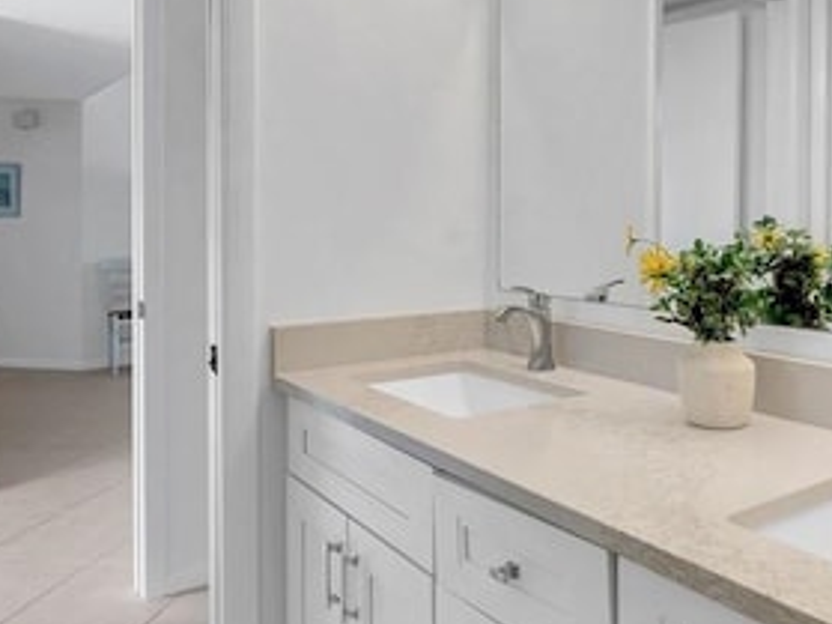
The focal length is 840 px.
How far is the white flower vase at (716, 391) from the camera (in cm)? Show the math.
Edge pixels: (716, 343), (716, 430)
True size: about 14.7 cm
Size in the image = 430 - 343 = 87 px
Depth = focal length * true size / size in the image = 840 * 14.7 / 87 = 141.9 cm
